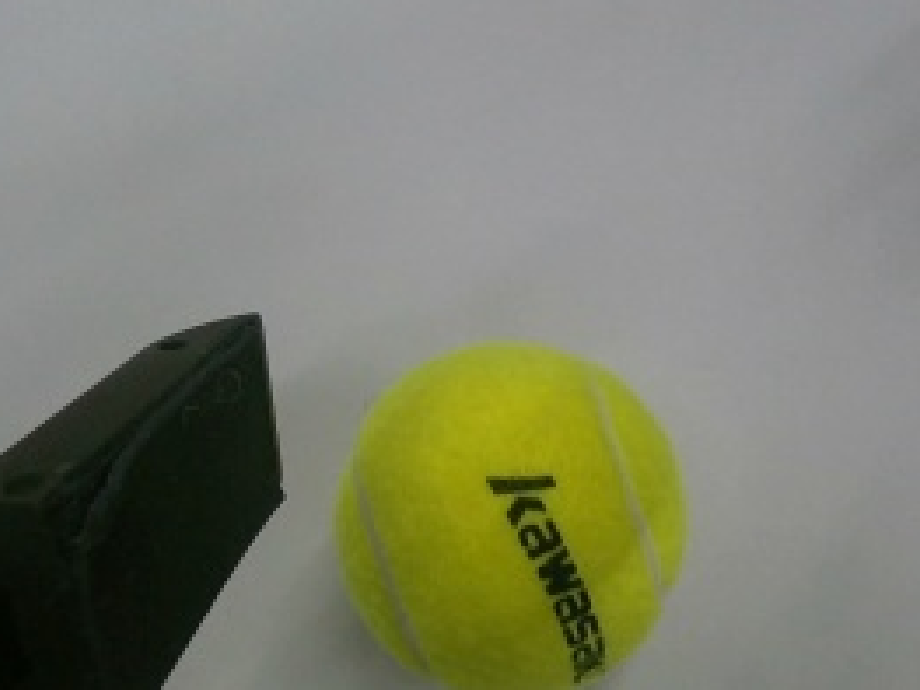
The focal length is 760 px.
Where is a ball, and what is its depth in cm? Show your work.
Position in the image: (508, 527)
Opposite edges: (444, 682), (580, 359)
Size in pixels = sqrt((580 - 444)^2 + (682 - 359)^2) = 350 px
True size: about 5.8 cm
Depth = focal length * true size / size in pixels = 760 * 5.8 / 350 = 12.6 cm
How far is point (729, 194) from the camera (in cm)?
24.2
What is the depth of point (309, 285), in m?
0.194
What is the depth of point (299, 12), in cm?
23.2
